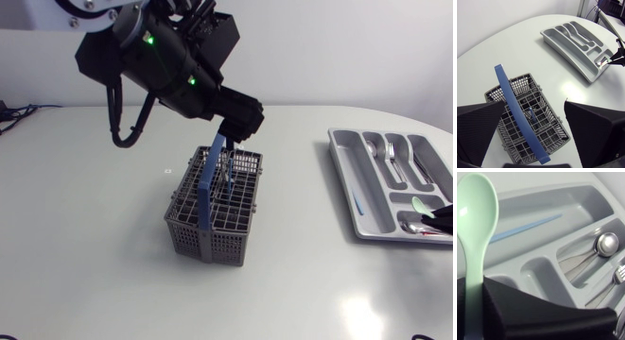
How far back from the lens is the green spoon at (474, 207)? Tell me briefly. Roughly 96 millimeters from the viewpoint.
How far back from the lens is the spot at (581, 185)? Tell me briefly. Roughly 350 millimeters from the viewpoint.
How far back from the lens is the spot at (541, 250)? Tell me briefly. Roughly 219 millimeters from the viewpoint.
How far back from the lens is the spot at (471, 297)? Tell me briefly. Roughly 86 millimeters from the viewpoint.
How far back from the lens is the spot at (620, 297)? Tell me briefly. Roughly 320 millimeters from the viewpoint.
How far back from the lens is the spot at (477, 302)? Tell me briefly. Roughly 87 millimeters from the viewpoint.
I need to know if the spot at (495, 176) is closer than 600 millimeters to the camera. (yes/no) Yes.
